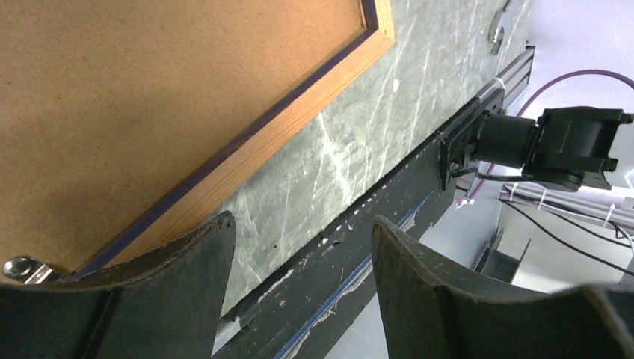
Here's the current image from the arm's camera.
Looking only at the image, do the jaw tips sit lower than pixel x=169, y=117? yes
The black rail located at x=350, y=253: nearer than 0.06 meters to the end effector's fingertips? no
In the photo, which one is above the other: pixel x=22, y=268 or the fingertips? the fingertips
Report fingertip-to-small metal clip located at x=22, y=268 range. 0.099 meters
